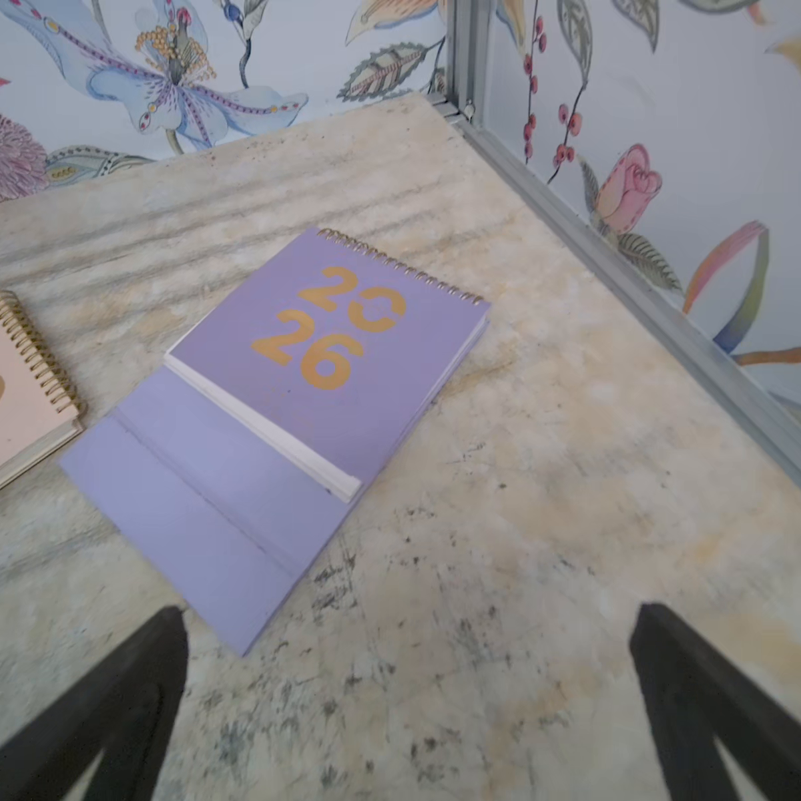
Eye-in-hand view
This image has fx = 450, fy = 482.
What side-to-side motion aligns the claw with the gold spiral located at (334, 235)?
Left 5.5 centimeters
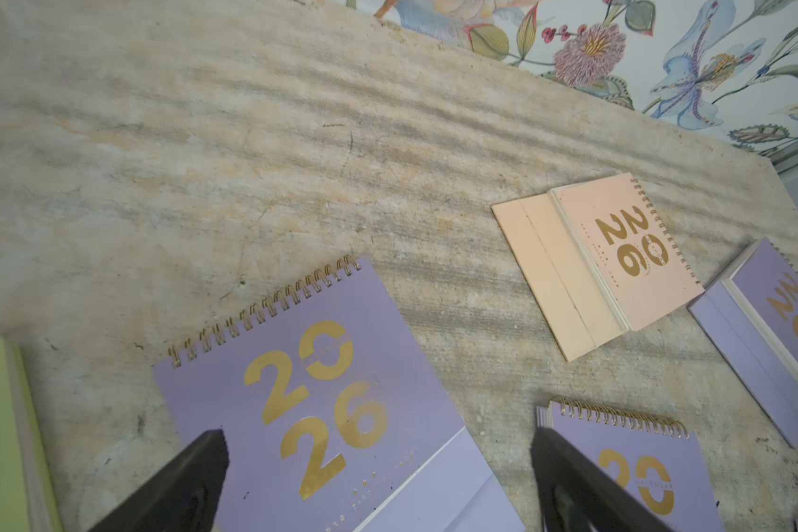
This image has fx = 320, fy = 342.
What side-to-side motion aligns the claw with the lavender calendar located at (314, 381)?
Left 4.3 centimeters
